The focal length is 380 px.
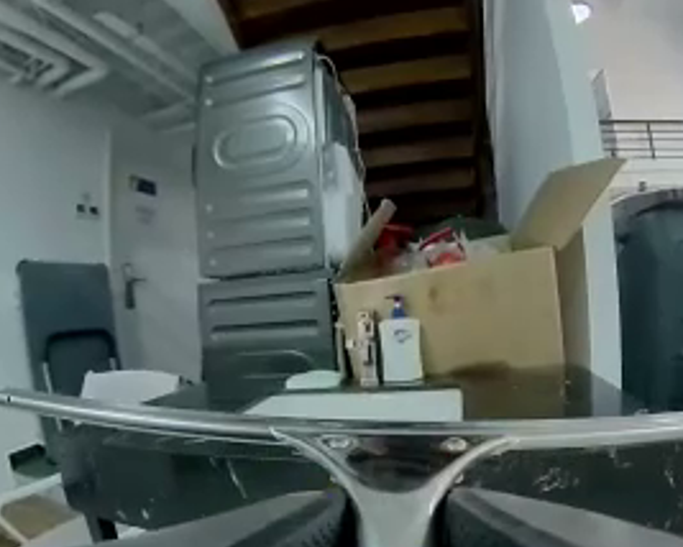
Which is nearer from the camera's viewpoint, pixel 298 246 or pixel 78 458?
pixel 78 458

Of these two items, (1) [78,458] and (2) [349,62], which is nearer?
(1) [78,458]

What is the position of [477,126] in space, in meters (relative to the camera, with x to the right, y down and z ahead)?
(0.869, -0.980, 2.362)

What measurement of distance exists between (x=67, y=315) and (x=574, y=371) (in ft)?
8.449

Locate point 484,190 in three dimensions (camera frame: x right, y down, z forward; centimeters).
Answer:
(108.0, -64.7, 278.9)

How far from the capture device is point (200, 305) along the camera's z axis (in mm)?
1401

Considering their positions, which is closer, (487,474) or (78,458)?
(487,474)

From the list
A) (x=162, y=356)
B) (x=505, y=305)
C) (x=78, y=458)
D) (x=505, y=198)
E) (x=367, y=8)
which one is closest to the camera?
(x=78, y=458)

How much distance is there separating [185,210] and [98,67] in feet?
5.442

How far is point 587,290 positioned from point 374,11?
185.5 centimetres

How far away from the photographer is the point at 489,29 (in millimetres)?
2099

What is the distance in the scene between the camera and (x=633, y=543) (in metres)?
0.055

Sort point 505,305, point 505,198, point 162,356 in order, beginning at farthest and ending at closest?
point 162,356 → point 505,198 → point 505,305

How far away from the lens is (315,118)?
1322 mm

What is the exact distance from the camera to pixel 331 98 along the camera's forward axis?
4.731 ft

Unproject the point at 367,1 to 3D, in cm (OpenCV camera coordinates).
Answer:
(10.2, -145.5, 184.3)

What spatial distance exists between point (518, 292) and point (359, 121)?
1.964 meters

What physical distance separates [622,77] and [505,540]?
148.83 inches

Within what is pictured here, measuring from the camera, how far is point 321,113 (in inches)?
52.44

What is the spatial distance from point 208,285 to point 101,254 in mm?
1815

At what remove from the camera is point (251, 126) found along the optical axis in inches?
54.10

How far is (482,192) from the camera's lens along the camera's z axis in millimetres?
2806

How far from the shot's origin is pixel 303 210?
1313 millimetres
